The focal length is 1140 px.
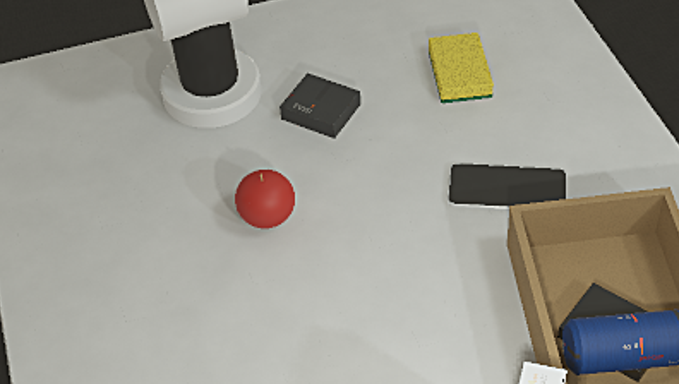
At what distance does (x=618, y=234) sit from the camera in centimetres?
141.2

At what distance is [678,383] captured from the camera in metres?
1.270

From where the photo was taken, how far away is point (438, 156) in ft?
5.017

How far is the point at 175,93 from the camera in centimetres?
159.0

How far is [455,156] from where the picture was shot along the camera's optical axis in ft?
5.011

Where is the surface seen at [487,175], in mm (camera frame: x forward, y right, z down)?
(1490, 195, -21)

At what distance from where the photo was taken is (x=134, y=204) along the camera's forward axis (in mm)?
1505

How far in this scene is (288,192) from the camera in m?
1.431

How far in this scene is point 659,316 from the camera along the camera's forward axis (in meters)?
1.245

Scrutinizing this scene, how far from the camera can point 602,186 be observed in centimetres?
147.7

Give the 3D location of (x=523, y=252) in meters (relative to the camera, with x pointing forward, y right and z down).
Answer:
(1.317, 0.215, 0.071)

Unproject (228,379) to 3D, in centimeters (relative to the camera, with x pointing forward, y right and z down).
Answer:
(131.8, -12.6, 21.5)
